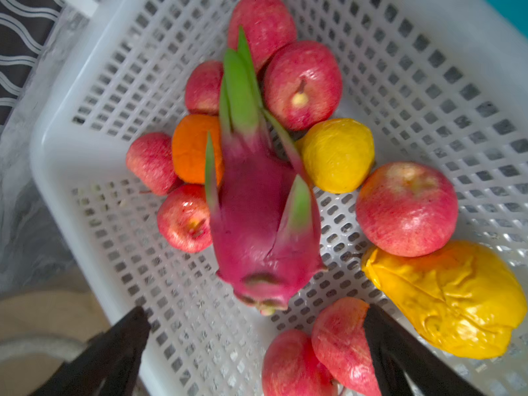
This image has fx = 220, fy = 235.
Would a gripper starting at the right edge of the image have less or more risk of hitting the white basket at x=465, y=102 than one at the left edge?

more

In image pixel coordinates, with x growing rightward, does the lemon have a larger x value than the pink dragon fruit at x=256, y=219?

yes

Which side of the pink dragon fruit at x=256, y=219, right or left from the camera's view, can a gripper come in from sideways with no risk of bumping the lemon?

left

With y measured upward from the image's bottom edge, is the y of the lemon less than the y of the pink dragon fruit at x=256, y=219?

no

